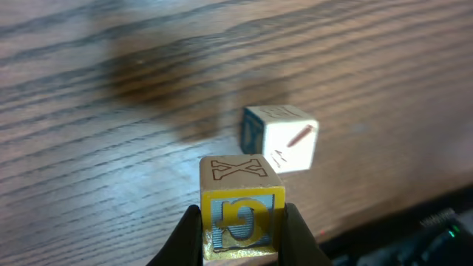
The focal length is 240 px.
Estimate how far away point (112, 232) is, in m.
0.143
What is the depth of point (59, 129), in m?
0.113
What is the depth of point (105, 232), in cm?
14.1
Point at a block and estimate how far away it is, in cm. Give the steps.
Position in the image: (242, 188)
Edges: (201, 208), (283, 204)
Size in pixels = √((283 − 201)² + (208 − 204)²) = 82 px
Real size ≈ 3.1 cm
Depth = focal length × real size ÷ size in pixels = 240 × 3.1 ÷ 82 = 9.1 cm
